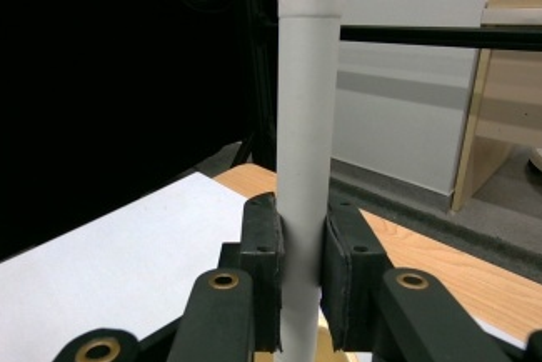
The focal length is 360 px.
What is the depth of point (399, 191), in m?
1.54
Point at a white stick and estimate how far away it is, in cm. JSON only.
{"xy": [309, 17], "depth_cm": 7.3}
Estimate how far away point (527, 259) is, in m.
1.19
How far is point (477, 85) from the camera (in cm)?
114.3
